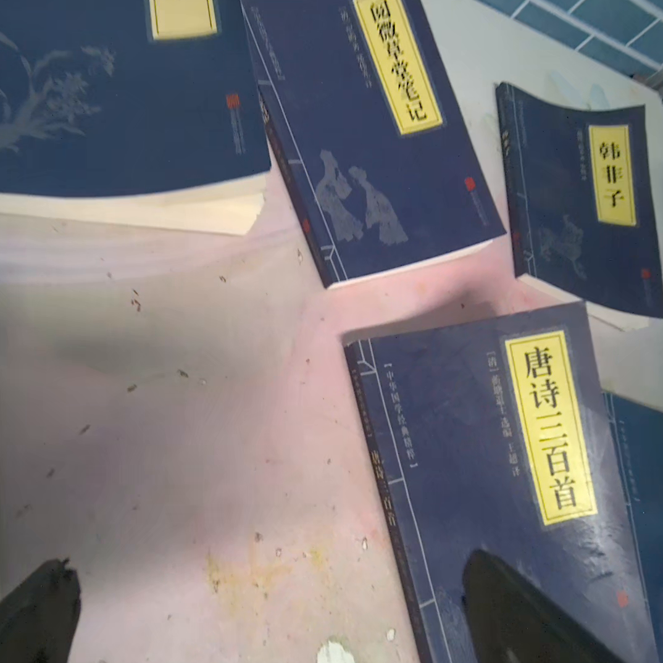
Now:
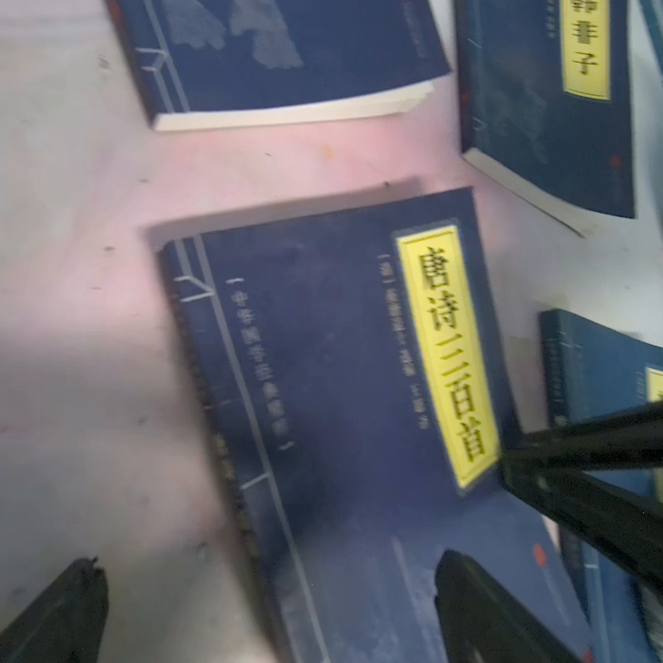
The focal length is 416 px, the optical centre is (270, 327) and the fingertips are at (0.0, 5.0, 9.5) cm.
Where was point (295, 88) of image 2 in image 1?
[404, 254]
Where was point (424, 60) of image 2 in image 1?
[487, 227]
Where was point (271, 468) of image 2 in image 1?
[404, 475]
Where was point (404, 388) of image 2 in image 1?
[502, 445]
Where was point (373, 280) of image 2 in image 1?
[481, 369]
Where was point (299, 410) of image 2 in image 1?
[420, 446]
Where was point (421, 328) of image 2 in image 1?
[522, 404]
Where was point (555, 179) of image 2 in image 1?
[595, 290]
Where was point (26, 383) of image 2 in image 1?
[275, 437]
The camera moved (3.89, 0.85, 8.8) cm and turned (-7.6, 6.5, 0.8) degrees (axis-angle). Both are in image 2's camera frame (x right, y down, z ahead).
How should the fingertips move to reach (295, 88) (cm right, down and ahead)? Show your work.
Match in image 1: (404, 254)
Lens distortion: small
Corrected for the turn = (404, 254) rotated by (7.6, -6.5, -0.8) degrees = (356, 197)
Parallax in y = 197 − 88 = 109 px
Pixels from centre = 197 − 327 = -130 px
Depth = (focal length × move down − pixels from centre × move ahead) / parallax = (416 × 0.85 − (-130) × 8.8) / 109 = (353.6 − (-1144)) / 109 = 1497.6 / 109 = 13.7 cm
Right of the camera ≈ 0.8 cm
Down from the camera ≈ -7.4 cm
Offset = (right, down, depth) − fingertips = (0.8, -7.4, 13.7) − (0.0, 5.0, 9.5) = (0.8, -12.4, 4.2) cm
Between the fingers? no
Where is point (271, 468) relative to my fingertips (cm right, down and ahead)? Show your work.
Match in image 1: (404, 475)
Lens distortion: small
Corrected for the turn = (404, 475) rotated by (7.6, -6.5, -0.8) degrees = (351, 411)
Parallax in x = 351 − 271 = 80 px
Pixels from centre = 351 − 270 = 81 px
Depth = (focal length × move right − pixels from centre × move ahead) / parallax = (416 × 3.89 − 81 × 8.8) / 80 = (1618.24 − 712.8) / 80 = 905.44 / 80 = 11.3 cm
Right of the camera ≈ 0.1 cm
Down from the camera ≈ 3.6 cm
Offset = (right, down, depth) − fingertips = (0.1, 3.6, 11.3) − (0.0, 5.0, 9.5) = (0.1, -1.4, 1.8) cm
Between the fingers? no
